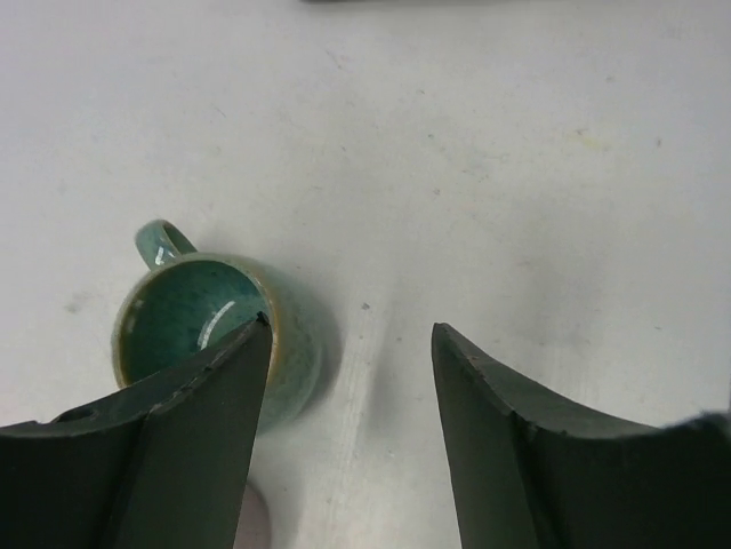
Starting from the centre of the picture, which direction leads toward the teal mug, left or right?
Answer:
left
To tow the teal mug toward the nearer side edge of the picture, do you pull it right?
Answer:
no
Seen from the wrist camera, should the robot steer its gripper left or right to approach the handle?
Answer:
left
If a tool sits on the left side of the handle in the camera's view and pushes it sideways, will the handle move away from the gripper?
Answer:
no
